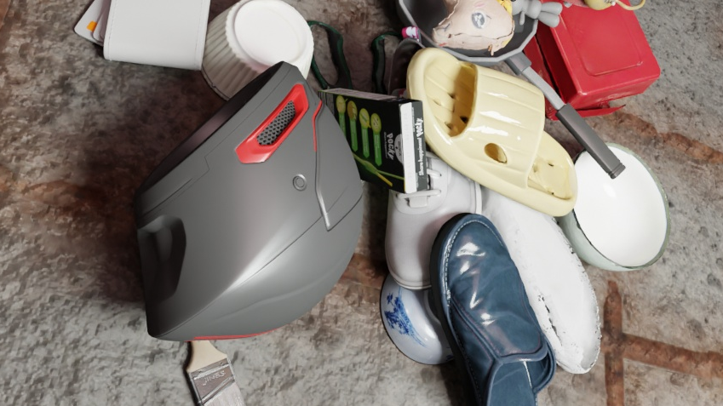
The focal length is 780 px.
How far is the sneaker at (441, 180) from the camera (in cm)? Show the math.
Edges: (423, 47), (418, 292)
Physical span across the view: about 24.4 cm
Apparent span = sqrt((423 - 418)^2 + (292 - 47)^2) = 245 px
Depth = focal length * physical span / apparent span = 780 * 24.4 / 245 = 77.7 cm
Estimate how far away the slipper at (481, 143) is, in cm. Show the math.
Edges: (406, 86), (576, 172)
Physical span across the view: about 18.7 cm
Apparent span = sqrt((576 - 406)^2 + (172 - 86)^2) = 191 px
Depth = focal length * physical span / apparent span = 780 * 18.7 / 191 = 76.4 cm
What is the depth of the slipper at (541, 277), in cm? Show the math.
Edges: (490, 189), (582, 373)
Physical span across the view: about 22.1 cm
Apparent span = sqrt((582 - 490)^2 + (373 - 189)^2) = 206 px
Depth = focal length * physical span / apparent span = 780 * 22.1 / 206 = 83.7 cm
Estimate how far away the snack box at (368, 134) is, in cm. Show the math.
Edges: (325, 103), (421, 103)
Physical span across the view: about 9.1 cm
Apparent span = 421 - 325 = 96 px
Depth = focal length * physical span / apparent span = 780 * 9.1 / 96 = 73.9 cm
